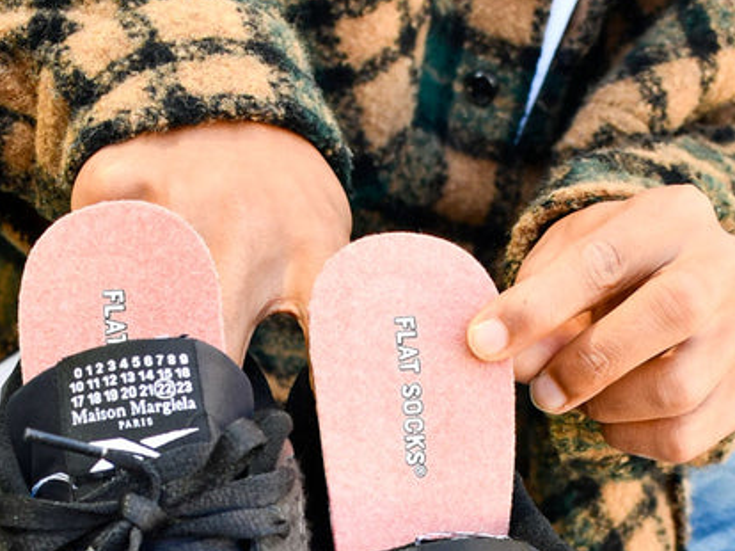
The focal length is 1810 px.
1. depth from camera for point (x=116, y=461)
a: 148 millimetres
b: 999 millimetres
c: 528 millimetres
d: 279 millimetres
c
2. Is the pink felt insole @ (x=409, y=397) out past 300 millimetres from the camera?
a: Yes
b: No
a
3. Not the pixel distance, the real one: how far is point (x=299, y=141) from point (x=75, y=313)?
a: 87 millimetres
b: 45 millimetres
a
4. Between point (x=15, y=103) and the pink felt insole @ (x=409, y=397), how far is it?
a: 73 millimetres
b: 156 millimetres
b
